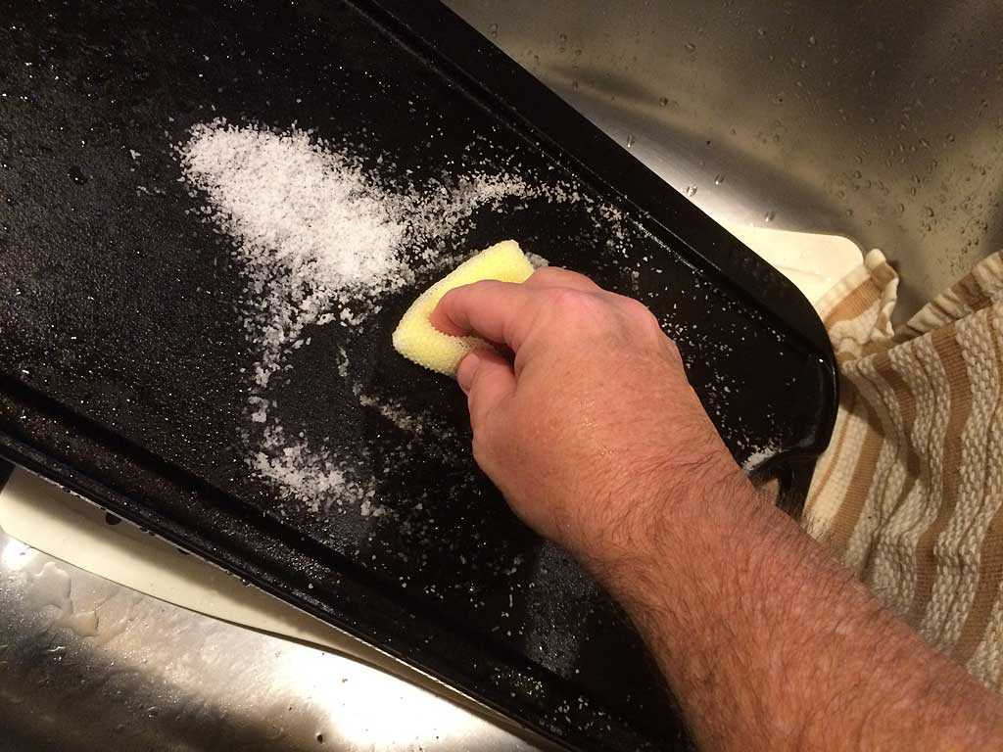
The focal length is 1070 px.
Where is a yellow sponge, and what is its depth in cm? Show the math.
Location: (418, 314)
Edges: (408, 359), (515, 243)
Span in pixels = sqrt((515 - 408)^2 + (359 - 243)^2) = 158 px
Physical span ≈ 7.3 cm
Depth = focal length * physical span / span in pixels = 1070 * 7.3 / 158 = 49.4 cm
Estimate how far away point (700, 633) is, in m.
0.400
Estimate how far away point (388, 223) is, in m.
0.514
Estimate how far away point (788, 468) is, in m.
0.582
